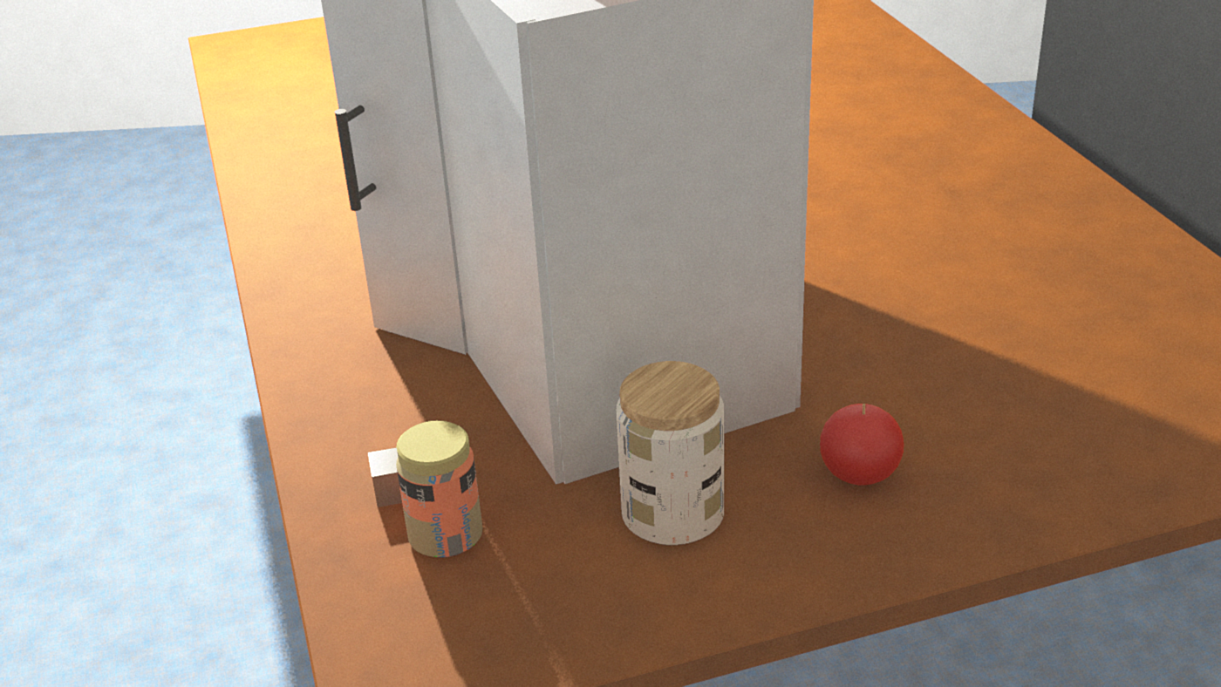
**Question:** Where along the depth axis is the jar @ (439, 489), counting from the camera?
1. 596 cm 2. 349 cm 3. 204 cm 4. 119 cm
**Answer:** 4. 119 cm

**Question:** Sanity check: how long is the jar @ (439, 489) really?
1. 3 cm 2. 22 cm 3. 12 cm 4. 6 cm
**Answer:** 3. 12 cm

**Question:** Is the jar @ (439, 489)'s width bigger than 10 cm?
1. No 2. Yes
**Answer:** 1. No

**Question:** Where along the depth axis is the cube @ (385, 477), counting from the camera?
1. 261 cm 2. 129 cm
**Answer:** 2. 129 cm

